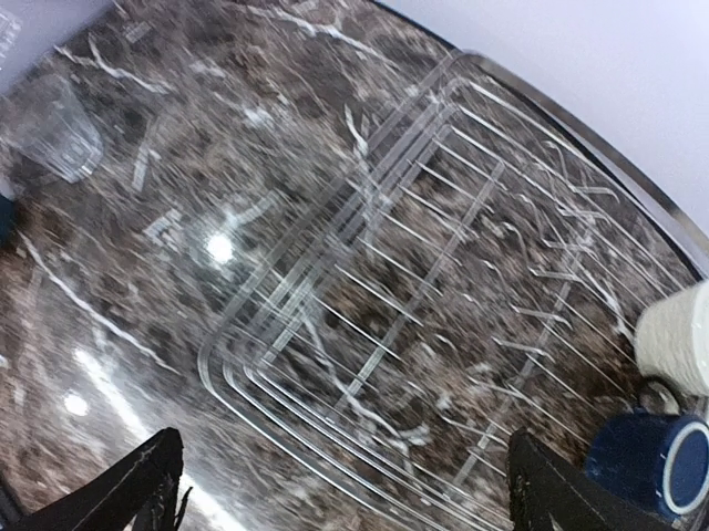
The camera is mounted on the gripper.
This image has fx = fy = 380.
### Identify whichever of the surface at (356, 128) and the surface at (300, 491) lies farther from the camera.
surface at (356, 128)

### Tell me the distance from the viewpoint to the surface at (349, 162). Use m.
0.348

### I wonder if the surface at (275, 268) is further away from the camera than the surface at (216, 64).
No

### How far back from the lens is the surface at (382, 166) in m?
0.348

